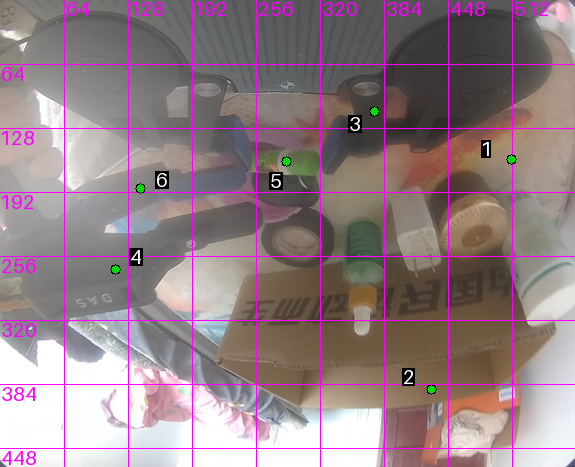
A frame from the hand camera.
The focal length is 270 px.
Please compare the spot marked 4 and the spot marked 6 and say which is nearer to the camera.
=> The spot marked 4.
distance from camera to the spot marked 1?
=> 15.0 cm.
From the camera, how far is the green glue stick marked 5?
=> 14.6 cm.
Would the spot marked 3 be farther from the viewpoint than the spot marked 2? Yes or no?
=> No.
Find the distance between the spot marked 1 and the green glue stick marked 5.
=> 17.6 cm.
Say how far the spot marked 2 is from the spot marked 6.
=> 40.9 cm.
